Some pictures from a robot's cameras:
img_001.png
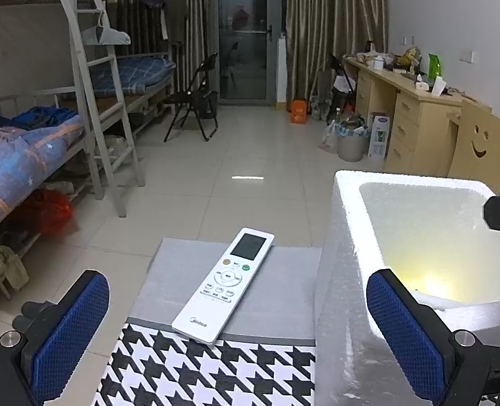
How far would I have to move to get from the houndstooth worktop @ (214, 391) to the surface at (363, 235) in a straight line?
~19.5 cm
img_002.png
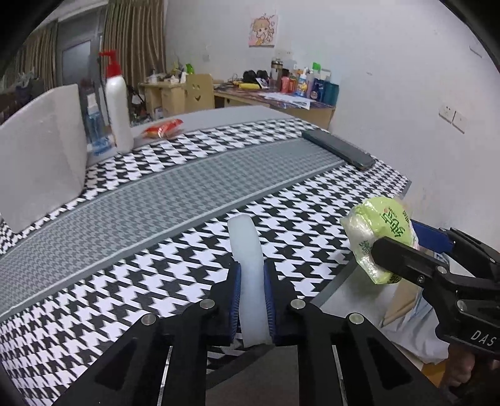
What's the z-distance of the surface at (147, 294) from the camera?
~12.3 cm
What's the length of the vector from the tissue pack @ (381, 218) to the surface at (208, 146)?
~28.3 cm
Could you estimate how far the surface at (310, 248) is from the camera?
~17.0 cm
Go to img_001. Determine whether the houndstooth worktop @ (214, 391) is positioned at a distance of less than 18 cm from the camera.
no
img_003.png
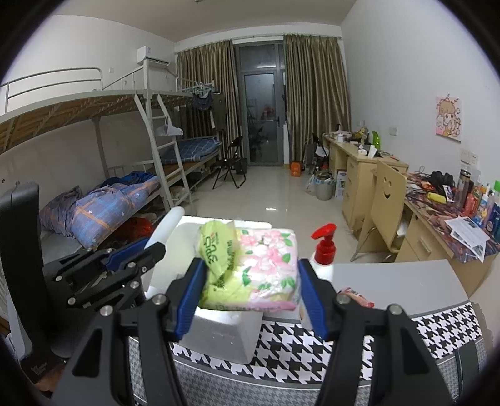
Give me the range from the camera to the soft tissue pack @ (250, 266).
~10.8 cm
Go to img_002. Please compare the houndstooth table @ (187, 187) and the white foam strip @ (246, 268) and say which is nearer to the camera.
the white foam strip
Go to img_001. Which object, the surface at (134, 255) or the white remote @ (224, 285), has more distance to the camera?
the surface at (134, 255)
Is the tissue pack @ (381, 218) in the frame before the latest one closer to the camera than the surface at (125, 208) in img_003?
yes
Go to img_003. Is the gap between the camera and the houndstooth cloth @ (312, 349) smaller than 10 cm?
no
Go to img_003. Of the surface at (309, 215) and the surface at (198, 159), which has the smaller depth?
the surface at (309, 215)
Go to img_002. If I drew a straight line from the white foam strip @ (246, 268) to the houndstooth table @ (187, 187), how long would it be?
~13.7 cm
